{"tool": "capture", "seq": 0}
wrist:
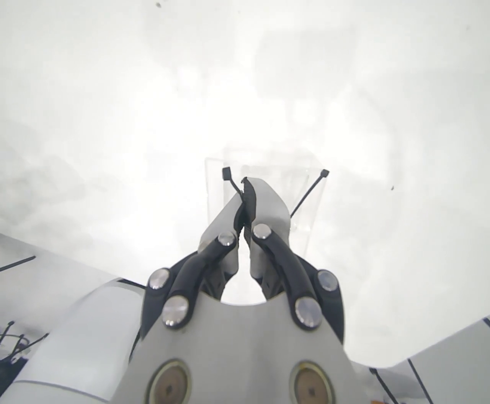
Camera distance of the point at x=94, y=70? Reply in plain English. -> Depth: 15.4 centimetres.
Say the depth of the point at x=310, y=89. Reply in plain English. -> Roughly 13.5 centimetres.
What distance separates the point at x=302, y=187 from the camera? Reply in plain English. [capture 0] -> Approximately 17.1 centimetres.
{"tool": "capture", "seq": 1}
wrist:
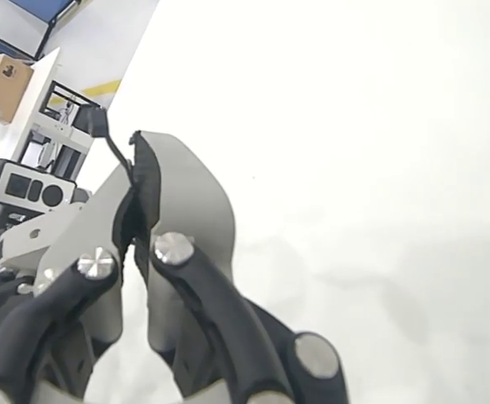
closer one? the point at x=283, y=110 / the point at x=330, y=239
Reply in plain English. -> The point at x=330, y=239 is nearer.
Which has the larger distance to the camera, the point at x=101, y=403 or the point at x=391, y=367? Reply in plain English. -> the point at x=101, y=403
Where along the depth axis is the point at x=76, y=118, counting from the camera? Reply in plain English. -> 223.4 centimetres, roughly.
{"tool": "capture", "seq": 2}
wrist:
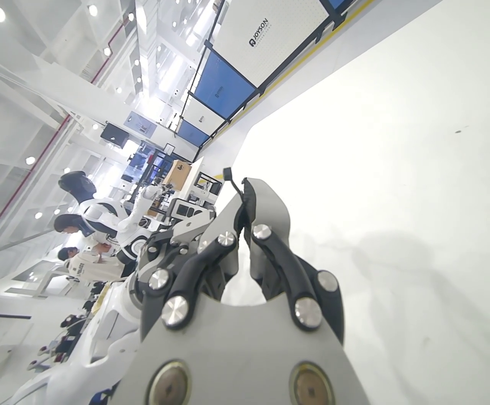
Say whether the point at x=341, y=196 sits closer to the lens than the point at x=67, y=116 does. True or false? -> True.
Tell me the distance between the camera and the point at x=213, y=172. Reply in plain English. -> 311.2 centimetres or so.
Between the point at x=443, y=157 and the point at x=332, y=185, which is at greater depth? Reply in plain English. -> The more distant is the point at x=332, y=185.
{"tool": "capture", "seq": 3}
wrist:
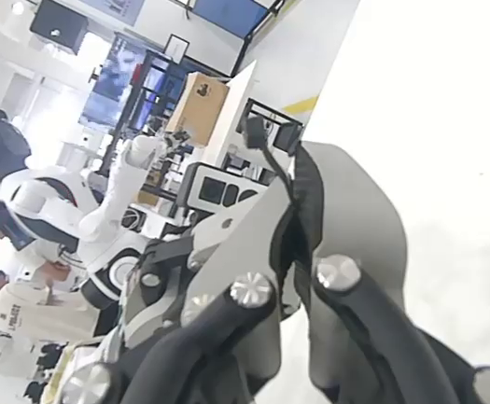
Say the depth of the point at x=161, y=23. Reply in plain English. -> Close to 528.1 centimetres.
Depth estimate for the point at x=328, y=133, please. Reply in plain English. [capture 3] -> The depth is 53.6 centimetres.
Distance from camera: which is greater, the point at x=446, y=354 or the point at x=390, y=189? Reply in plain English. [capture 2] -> Looks like the point at x=390, y=189.
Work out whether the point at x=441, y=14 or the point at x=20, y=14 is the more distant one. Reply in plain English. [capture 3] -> The point at x=20, y=14 is further away.
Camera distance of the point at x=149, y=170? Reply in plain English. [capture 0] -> 19.1 centimetres or so.
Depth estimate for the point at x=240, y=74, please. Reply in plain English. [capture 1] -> Roughly 36.8 centimetres.
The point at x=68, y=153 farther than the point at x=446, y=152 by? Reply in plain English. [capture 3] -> My estimate is 523.6 centimetres.
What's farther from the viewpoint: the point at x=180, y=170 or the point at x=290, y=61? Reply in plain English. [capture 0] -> The point at x=180, y=170 is the more distant one.
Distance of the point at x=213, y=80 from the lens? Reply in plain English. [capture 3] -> That's 179.1 centimetres.
